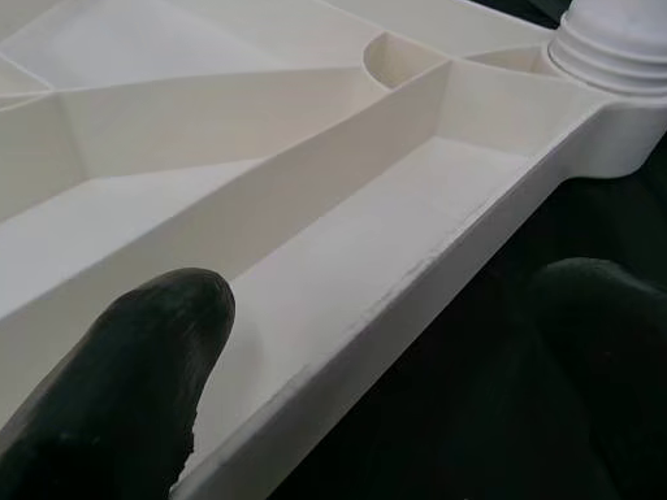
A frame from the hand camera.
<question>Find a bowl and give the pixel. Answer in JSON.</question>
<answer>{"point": null}</answer>
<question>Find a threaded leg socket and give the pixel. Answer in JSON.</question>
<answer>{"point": [633, 50]}</answer>
